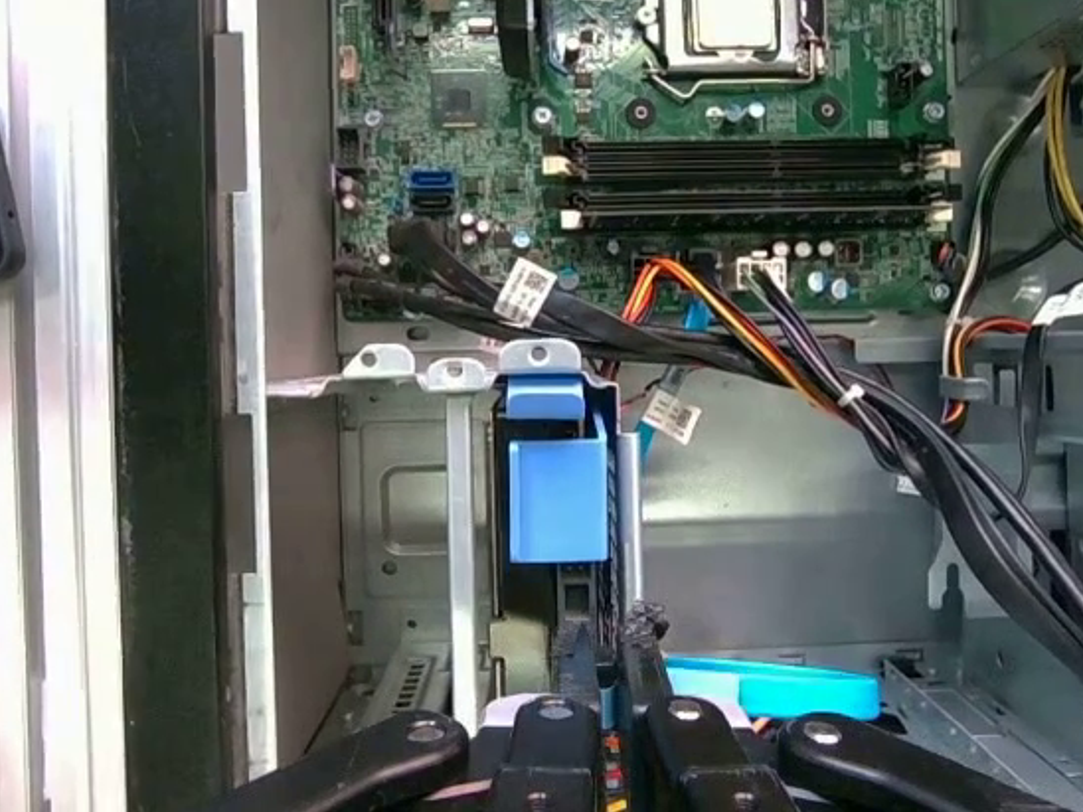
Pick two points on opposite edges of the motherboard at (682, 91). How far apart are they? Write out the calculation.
Real span ~ 24.3 cm
Endpoints: (338, 91), (947, 91)
Span in the image = 947 - 338 = 609 px
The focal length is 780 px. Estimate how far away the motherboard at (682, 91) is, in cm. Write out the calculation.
Depth = focal length * real span / span in the image = 780 * 24.3 / 609 = 31.1 cm
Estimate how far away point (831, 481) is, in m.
0.33
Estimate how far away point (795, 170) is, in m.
0.30
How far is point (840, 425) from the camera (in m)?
0.33
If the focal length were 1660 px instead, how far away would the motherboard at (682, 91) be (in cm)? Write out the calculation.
Depth = focal length * real span / span in the image = 1660 * 24.3 / 609 = 66.2 cm
